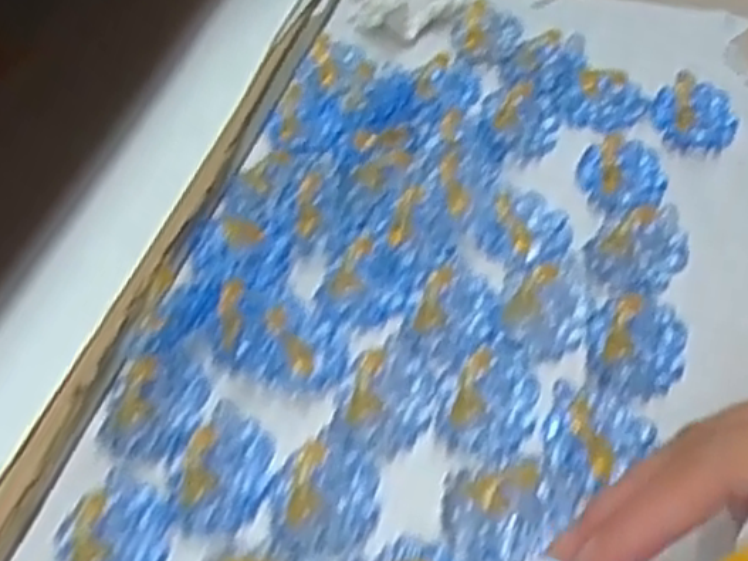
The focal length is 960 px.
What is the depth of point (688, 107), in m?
0.37
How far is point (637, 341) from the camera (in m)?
0.30
